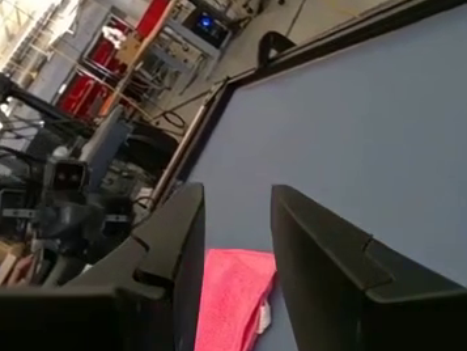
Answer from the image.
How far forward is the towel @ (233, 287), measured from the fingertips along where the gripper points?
The towel @ (233, 287) is 22.9 cm ahead.
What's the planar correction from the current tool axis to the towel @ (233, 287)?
Go 2.3 cm right and 22.4 cm down.
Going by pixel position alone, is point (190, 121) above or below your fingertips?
Point (190, 121) appears above the fingertips in the 2D image.
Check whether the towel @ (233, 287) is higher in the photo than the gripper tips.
No.
